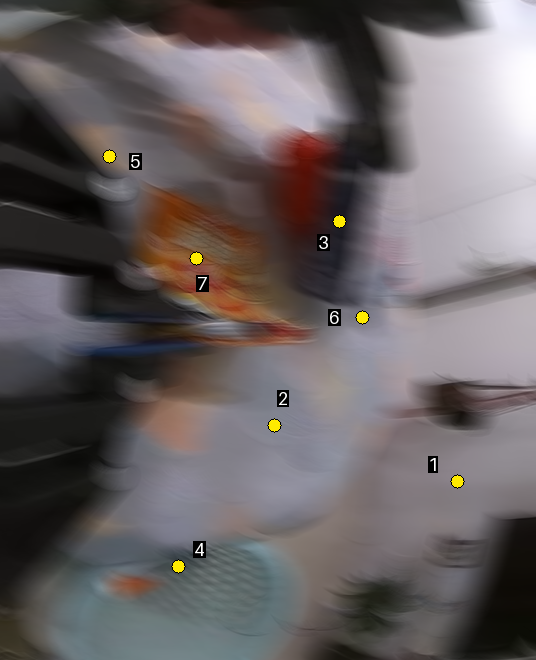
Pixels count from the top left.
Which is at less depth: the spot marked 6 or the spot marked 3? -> the spot marked 3
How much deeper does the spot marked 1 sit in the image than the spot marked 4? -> roughly 84.7 cm
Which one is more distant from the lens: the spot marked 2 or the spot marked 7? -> the spot marked 2
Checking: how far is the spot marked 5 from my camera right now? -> roughly 12.2 cm
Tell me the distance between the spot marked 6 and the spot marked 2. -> roughly 15.3 cm
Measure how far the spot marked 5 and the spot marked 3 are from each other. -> roughly 15.1 cm
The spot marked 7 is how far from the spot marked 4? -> roughly 46.2 cm
